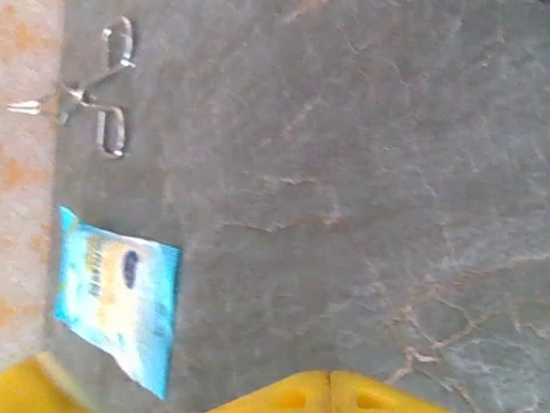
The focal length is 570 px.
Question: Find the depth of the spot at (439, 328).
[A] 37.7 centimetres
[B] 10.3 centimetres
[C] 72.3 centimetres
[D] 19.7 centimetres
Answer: D

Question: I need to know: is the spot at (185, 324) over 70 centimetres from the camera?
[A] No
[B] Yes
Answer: A

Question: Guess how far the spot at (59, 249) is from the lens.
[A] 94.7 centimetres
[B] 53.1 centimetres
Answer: B

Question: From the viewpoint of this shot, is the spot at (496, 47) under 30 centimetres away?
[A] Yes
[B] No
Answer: A

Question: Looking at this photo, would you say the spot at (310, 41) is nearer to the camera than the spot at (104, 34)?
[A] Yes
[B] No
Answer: A

